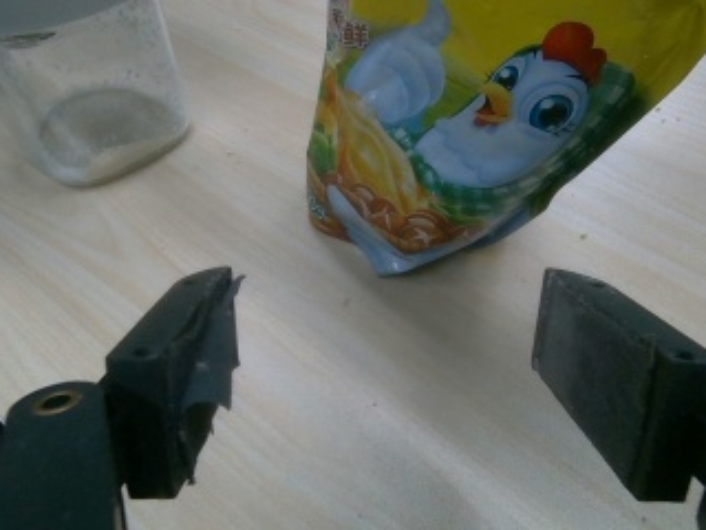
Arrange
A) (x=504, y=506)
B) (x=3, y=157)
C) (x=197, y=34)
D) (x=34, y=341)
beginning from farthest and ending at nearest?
(x=197, y=34) → (x=3, y=157) → (x=34, y=341) → (x=504, y=506)

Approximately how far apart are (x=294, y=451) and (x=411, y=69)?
11.6 centimetres

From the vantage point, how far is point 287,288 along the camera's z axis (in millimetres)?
179

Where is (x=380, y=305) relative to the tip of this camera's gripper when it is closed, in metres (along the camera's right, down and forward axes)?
(0.004, 0.008, 0.063)

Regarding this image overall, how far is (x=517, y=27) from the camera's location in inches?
4.45

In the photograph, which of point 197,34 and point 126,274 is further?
point 197,34

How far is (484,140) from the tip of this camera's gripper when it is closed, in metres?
0.055

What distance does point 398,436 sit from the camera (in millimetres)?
147

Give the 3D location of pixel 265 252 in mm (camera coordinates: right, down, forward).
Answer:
(-35, -5, 190)

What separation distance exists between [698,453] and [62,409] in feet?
0.288

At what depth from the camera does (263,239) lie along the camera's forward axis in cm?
19.4

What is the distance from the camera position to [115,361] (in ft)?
0.210

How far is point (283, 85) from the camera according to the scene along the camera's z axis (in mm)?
265

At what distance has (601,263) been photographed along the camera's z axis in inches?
7.46

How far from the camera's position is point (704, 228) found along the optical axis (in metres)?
0.202

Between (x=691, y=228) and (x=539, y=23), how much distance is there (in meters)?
0.140

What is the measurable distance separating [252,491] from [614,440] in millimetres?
99

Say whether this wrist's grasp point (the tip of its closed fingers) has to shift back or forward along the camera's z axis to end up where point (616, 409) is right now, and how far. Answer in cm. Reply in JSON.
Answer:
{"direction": "back", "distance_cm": 3.5}

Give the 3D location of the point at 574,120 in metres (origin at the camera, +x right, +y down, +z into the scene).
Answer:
(0.056, -0.036, 0.122)

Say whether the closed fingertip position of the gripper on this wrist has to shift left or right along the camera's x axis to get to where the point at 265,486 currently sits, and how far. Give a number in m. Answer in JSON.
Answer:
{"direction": "left", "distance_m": 0.031}

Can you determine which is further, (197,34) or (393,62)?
(197,34)

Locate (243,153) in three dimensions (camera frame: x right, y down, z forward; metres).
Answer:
(-0.052, -0.053, 0.227)

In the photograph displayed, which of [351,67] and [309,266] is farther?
[309,266]

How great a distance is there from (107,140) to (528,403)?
0.660ft

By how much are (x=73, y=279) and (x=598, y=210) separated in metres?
0.216

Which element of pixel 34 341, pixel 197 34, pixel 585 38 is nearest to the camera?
pixel 585 38

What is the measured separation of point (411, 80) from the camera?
0.137 metres
